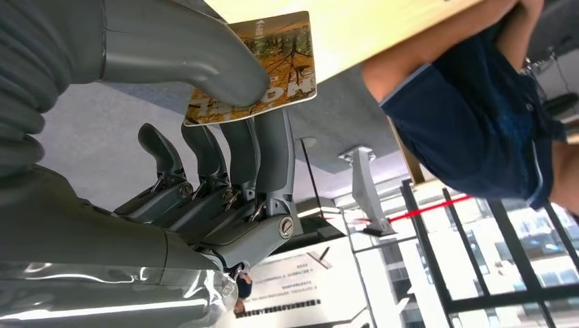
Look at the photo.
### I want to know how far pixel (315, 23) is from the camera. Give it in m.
0.420 metres from the camera.

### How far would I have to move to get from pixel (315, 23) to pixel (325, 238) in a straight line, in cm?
That's roughly 80.8 centimetres.

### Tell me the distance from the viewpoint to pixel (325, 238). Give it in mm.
1074 millimetres or so.

